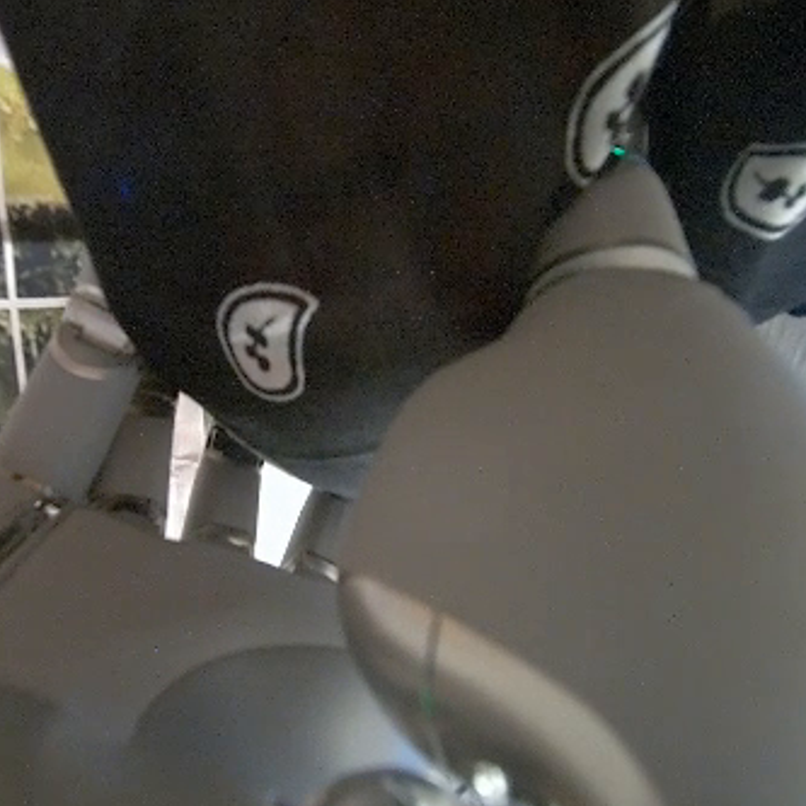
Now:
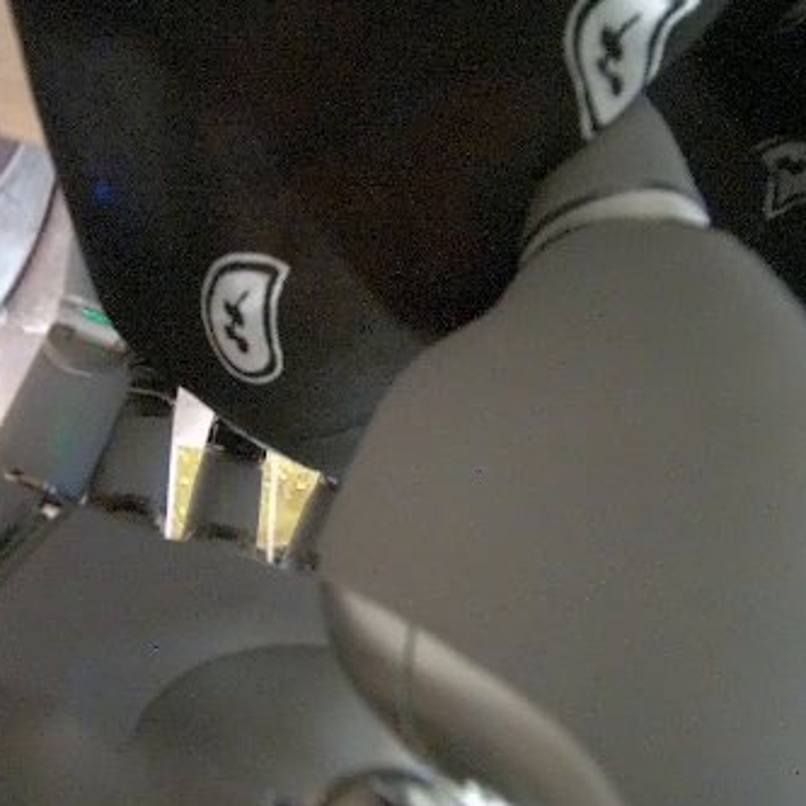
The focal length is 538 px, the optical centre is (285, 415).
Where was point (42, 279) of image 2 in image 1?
out of view
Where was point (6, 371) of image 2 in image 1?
out of view
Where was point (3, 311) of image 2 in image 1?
out of view
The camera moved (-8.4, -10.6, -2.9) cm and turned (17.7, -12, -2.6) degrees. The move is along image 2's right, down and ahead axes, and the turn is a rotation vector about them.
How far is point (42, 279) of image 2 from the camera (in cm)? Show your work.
Same point in image 1: out of view, so can't triangulate
Depth by eye ≈ 34.1 cm
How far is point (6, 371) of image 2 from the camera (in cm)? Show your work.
Same point in image 1: out of view, so can't triangulate
Depth by eye ≈ 34.1 cm
